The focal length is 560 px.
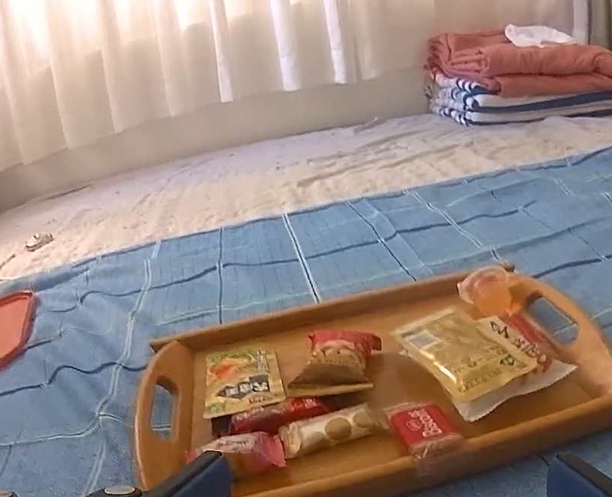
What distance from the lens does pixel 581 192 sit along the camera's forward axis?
0.781 m

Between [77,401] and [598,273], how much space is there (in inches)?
21.40

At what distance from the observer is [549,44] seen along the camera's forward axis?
1.447 m

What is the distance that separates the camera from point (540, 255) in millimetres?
612

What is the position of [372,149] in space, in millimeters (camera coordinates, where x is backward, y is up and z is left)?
(-1350, 242, -155)

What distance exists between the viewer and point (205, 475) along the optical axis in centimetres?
12.4

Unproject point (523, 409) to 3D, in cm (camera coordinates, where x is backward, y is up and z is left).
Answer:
(-36.6, -11.3, -15.3)

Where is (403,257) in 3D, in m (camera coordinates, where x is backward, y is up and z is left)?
(-0.678, -0.011, -0.118)

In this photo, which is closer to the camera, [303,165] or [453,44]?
[303,165]

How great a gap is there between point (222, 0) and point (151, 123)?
0.422 meters

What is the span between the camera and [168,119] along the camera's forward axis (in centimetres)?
166.1

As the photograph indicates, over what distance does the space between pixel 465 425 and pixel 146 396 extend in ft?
0.793

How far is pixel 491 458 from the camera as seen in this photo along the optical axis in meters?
0.323

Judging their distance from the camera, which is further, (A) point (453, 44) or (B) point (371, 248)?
(A) point (453, 44)

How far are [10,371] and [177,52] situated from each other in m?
1.242

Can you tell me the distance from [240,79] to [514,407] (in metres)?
1.460

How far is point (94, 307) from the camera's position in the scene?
69.2 cm

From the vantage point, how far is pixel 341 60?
163.4 cm

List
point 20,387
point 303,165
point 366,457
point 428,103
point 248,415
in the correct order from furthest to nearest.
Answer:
point 428,103, point 303,165, point 20,387, point 248,415, point 366,457

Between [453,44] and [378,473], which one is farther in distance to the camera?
[453,44]

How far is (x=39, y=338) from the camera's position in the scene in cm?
65.0

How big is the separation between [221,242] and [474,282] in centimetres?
46.0

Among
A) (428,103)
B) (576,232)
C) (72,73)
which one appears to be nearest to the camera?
(576,232)
